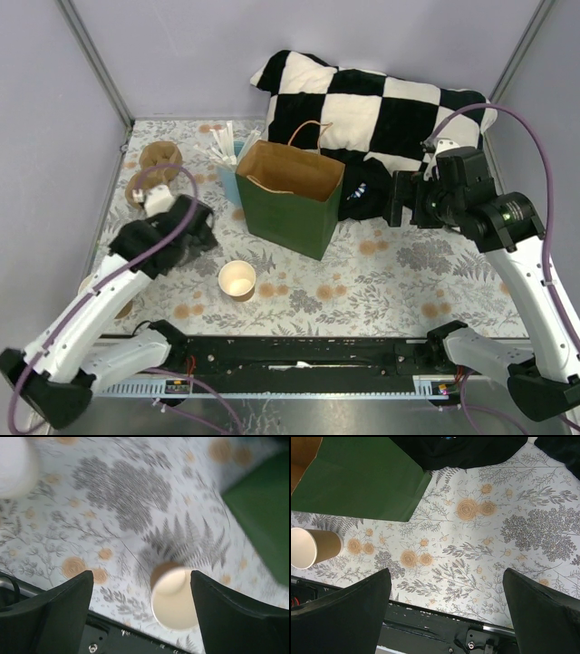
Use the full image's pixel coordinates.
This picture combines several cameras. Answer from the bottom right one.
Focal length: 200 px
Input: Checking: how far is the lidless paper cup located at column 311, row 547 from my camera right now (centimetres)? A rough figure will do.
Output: 42 cm
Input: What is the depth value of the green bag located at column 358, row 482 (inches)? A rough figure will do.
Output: 9 in
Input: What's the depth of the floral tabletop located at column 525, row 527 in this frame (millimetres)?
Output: 374 mm
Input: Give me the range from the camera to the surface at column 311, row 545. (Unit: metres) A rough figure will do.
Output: 0.42 m
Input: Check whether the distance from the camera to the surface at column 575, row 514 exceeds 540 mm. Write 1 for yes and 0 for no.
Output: 0
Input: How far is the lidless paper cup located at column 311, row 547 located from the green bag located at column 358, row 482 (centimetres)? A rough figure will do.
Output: 26 cm
